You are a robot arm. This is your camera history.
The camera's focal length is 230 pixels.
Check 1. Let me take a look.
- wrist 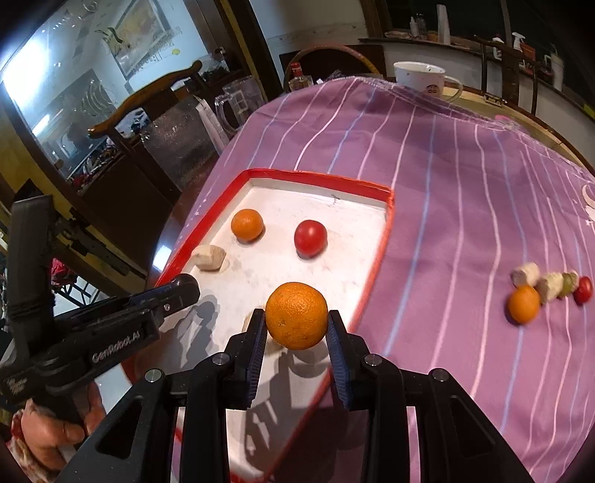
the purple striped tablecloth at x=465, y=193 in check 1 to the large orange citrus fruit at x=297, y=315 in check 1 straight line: 25.3 centimeters.
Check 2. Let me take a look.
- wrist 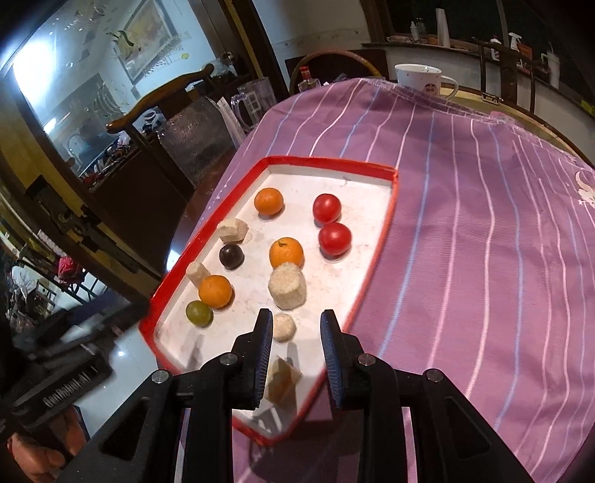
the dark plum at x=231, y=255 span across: 2.8 centimeters.
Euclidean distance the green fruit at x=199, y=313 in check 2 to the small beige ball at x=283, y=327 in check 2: 9.0 centimeters.
